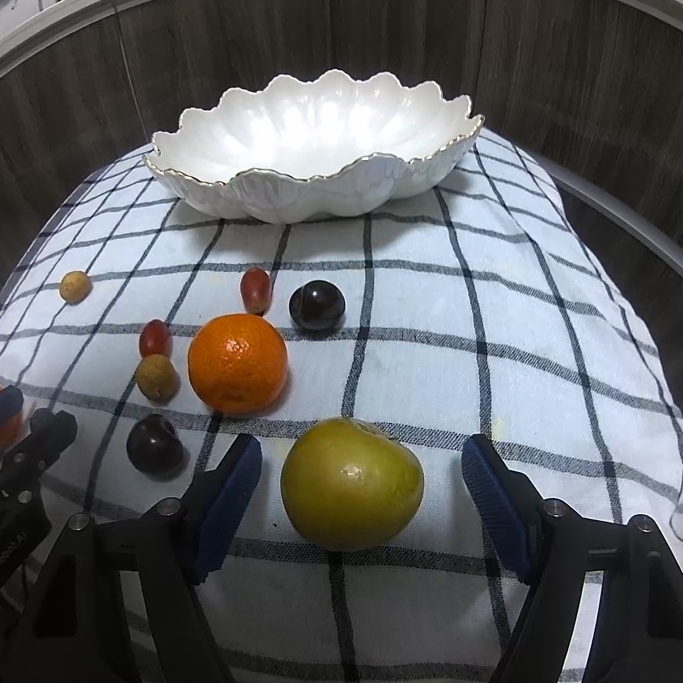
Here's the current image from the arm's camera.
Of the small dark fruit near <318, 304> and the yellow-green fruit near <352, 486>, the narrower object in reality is the small dark fruit.
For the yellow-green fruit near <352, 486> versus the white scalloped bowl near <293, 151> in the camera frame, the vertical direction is down.
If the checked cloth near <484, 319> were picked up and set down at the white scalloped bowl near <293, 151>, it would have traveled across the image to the left.
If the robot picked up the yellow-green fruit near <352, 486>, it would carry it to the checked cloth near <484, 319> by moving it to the right in the frame.
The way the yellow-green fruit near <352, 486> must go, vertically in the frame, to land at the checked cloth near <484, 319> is up.
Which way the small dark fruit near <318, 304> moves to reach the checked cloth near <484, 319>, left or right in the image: right.
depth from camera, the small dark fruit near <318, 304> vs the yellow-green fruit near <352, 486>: farther
